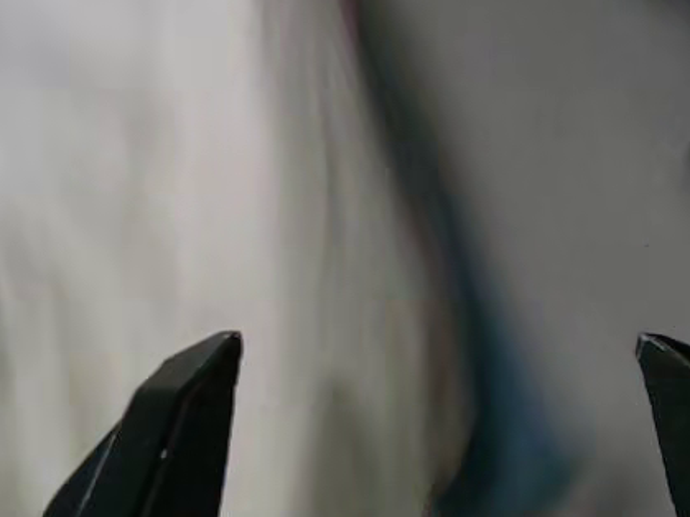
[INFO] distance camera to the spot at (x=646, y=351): 11.0 centimetres
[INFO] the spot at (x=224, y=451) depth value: 10.1 centimetres
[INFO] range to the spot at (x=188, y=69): 20.2 centimetres
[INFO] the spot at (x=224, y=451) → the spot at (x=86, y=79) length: 14.1 centimetres
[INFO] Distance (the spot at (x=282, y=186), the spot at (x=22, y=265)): 6.8 centimetres
